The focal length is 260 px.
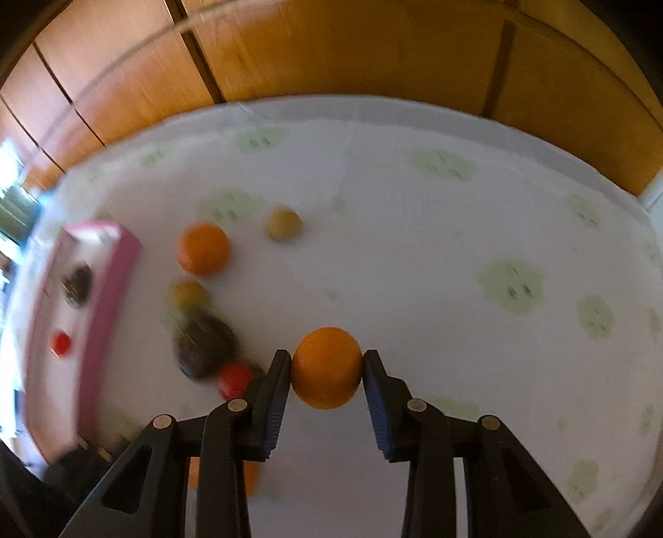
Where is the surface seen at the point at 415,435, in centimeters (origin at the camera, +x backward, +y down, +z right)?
(-6.5, 4.5, 2.7)

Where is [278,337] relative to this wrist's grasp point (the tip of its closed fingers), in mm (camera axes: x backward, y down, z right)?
(-23, -7, -31)

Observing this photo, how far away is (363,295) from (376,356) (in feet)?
0.18

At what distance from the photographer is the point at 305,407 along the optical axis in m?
0.14

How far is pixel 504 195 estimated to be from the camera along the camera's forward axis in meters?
0.17

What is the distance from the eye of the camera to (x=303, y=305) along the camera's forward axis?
0.16 meters

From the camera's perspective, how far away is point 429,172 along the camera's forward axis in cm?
18.3

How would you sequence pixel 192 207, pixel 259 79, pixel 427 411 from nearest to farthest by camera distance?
pixel 427 411
pixel 192 207
pixel 259 79

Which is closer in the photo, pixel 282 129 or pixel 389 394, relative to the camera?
pixel 389 394

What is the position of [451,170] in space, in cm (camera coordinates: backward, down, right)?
(-18.2, -10.2, 10.7)

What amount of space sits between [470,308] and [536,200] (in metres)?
0.14

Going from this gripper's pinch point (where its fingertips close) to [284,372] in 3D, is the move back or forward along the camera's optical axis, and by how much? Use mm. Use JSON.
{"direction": "back", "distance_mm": 30}

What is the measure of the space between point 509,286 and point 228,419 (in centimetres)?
18.1

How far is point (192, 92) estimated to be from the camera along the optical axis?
260 millimetres

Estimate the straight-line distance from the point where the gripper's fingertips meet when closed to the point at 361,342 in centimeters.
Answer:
2.6

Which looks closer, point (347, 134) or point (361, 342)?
point (361, 342)

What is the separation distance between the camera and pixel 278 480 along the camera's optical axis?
120 millimetres

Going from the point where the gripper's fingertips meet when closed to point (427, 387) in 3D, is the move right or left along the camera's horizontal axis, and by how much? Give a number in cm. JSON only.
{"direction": "right", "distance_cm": 5.7}

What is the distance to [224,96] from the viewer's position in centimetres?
27.3

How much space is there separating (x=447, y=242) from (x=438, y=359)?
0.08 m

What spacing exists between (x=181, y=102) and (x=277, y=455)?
47.5cm

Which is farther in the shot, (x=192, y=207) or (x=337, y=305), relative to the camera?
(x=192, y=207)

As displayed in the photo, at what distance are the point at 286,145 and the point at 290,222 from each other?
107 millimetres

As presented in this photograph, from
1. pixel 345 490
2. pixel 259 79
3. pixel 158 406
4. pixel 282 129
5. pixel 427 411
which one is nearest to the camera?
pixel 427 411

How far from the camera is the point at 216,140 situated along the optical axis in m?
0.23

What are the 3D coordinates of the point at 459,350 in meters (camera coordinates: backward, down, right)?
(-0.136, 0.038, 0.080)

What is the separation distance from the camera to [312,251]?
0.17 metres
